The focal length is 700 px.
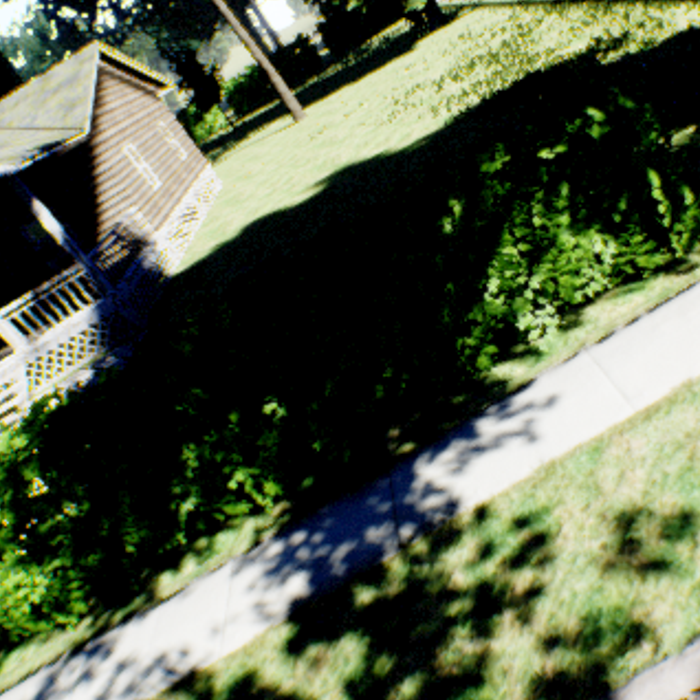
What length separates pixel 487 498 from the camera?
5.85m

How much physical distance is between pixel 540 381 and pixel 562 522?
1770mm

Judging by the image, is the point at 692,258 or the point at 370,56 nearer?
the point at 692,258

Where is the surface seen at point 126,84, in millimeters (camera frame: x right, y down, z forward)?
(-8094, -9938, 26602)

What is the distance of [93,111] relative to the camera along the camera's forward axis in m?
22.3

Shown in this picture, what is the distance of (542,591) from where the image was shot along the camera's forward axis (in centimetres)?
482

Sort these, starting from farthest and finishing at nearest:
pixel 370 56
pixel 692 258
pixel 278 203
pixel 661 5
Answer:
pixel 370 56
pixel 278 203
pixel 661 5
pixel 692 258

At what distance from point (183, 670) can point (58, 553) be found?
2.26 meters

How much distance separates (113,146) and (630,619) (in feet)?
70.5

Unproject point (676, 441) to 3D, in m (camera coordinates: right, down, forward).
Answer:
(2.44, 0.67, 5.04)

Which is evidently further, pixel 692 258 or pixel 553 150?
pixel 692 258

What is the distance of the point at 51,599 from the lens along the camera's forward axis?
8.40m

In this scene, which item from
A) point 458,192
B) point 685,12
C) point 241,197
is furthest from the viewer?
point 241,197

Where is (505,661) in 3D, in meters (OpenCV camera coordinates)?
(1.01, 1.95, 4.61)

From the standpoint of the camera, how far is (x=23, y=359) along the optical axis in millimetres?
18188

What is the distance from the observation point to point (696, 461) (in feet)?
15.7

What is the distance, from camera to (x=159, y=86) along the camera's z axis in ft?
98.3

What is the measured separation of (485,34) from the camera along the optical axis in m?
26.3

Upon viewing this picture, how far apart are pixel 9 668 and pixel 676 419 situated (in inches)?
295

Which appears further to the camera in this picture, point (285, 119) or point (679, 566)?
point (285, 119)

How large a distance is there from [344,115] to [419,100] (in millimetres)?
6532

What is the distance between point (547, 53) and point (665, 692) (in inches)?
680

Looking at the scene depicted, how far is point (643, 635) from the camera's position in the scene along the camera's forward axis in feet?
13.6
